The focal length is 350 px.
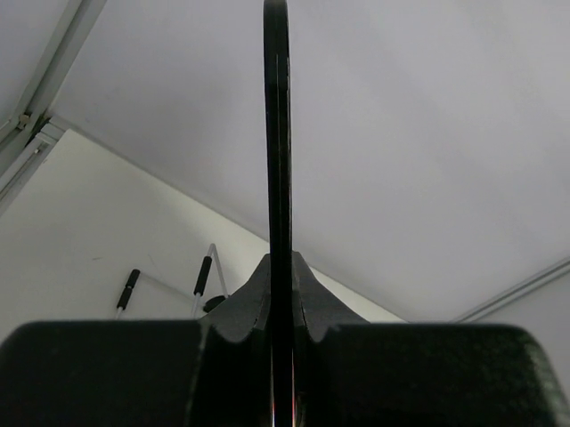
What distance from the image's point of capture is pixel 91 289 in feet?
1.287

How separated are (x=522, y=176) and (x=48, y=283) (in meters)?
0.864

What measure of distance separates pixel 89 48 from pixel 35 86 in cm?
9.3

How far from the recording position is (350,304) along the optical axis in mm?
836

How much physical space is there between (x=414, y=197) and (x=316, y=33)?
0.401m

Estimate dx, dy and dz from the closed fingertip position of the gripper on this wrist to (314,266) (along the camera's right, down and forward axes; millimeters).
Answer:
(69, 98, 703)

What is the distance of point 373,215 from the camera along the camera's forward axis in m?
0.767

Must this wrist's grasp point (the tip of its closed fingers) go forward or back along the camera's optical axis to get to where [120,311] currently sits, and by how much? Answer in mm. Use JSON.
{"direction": "forward", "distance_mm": 245}

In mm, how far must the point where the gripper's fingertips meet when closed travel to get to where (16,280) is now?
332

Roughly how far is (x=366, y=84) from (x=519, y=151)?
37.5 centimetres

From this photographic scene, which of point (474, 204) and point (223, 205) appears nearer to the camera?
point (223, 205)

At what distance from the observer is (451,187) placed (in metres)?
0.742

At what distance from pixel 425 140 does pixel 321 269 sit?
0.384 meters

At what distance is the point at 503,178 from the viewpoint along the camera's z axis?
0.743 meters

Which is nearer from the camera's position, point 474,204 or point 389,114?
point 389,114

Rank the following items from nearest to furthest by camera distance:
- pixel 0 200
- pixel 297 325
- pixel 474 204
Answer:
pixel 297 325
pixel 0 200
pixel 474 204

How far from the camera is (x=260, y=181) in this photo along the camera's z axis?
2.208 ft

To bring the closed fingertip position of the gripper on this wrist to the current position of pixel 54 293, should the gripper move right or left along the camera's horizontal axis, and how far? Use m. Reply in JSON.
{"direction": "left", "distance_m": 0.241}

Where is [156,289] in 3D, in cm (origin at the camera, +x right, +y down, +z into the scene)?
(-17.1, 9.2, 45.6)

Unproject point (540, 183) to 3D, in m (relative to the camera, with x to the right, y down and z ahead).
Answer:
(0.562, -0.079, 0.766)

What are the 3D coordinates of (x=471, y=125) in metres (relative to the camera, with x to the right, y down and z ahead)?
(0.345, -0.175, 0.648)

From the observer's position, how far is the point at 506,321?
40.48 inches

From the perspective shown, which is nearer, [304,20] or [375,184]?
[304,20]

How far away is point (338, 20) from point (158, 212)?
40.1 cm

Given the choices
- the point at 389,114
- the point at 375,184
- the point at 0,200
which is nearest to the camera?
the point at 0,200

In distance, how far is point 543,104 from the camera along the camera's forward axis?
2.089ft

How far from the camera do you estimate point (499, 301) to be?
1.050m
